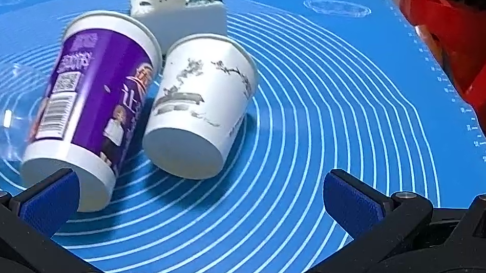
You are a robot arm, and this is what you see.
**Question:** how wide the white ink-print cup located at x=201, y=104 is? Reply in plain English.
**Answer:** About 6 centimetres.

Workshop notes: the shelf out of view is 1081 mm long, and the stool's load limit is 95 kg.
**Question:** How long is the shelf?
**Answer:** 1081 mm

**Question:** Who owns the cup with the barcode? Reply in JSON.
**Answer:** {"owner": null, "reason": "The photo can't show who owns the cup."}

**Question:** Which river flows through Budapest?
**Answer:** The Danube flows through Budapest.

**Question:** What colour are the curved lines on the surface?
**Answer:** White

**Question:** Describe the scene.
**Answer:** A purple and white cup and a white cup with an ink-style print stand side by side on a blue surface with white curved lines. Part of a white object is behind them, and something red shows at the upper right. Dark gripper fingers with blue pads reach in from the bottom corners.

